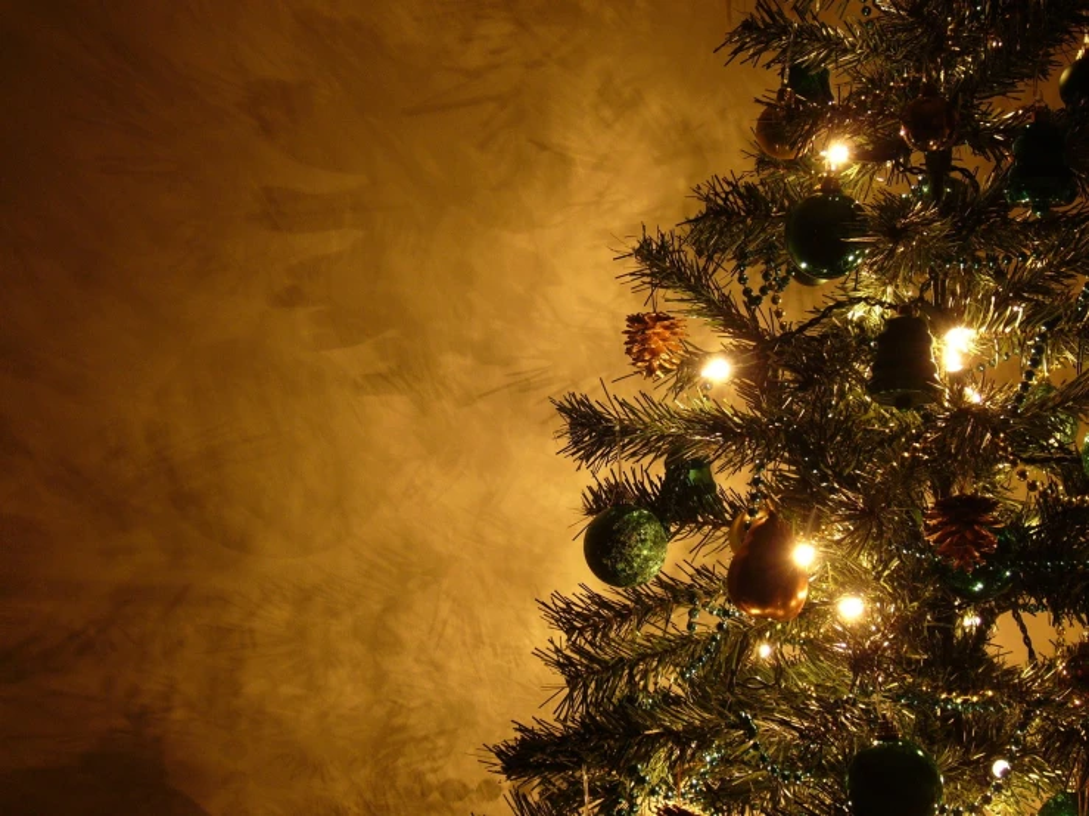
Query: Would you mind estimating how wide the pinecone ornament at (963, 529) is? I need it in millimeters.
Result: My estimate is 52 mm.
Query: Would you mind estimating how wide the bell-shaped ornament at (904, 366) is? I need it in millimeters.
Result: My estimate is 44 mm.
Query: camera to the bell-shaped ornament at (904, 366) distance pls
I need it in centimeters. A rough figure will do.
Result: Depth: 80 cm.
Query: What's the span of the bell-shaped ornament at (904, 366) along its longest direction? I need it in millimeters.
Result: I'd say 68 mm.
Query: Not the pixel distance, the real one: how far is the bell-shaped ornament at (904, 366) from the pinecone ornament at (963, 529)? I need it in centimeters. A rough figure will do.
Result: Somewhere around 12 cm.
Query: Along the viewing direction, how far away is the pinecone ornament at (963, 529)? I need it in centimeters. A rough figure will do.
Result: It's roughly 77 cm from the lens.
